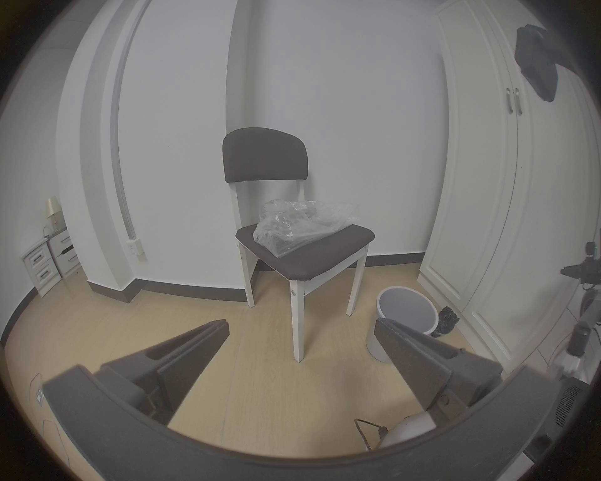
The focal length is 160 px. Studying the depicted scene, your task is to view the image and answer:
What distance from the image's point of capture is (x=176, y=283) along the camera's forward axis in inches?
30.05

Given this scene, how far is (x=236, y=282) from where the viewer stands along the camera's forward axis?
2.520 feet

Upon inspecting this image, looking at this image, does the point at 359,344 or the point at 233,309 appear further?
the point at 233,309

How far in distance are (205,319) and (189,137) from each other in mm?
810

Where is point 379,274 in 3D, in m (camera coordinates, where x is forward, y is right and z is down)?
(1.032, 0.541, 0.223)

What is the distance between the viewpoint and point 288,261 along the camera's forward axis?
0.367 m

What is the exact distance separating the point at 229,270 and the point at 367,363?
726 mm

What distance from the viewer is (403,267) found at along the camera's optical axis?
1.087 metres

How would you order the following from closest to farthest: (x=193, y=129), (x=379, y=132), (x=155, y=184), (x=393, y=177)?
(x=193, y=129) < (x=155, y=184) < (x=379, y=132) < (x=393, y=177)

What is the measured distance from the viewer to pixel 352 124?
0.724 meters

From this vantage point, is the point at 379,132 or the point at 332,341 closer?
the point at 332,341

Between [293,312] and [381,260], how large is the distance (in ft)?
3.010

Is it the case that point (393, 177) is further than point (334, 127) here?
Yes

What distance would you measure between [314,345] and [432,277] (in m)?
0.764

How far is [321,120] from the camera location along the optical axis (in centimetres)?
71.4

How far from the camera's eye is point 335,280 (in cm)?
98.7

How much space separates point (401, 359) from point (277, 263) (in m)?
0.328

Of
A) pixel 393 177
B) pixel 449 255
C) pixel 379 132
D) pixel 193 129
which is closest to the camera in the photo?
pixel 193 129

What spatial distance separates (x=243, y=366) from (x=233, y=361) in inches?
1.79

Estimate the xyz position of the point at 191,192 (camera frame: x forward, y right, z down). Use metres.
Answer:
(0.573, -0.448, -0.201)

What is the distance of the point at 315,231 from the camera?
447 mm

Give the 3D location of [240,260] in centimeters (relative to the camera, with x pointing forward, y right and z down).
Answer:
(64.9, -24.8, 8.0)

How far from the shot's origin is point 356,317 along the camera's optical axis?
717mm
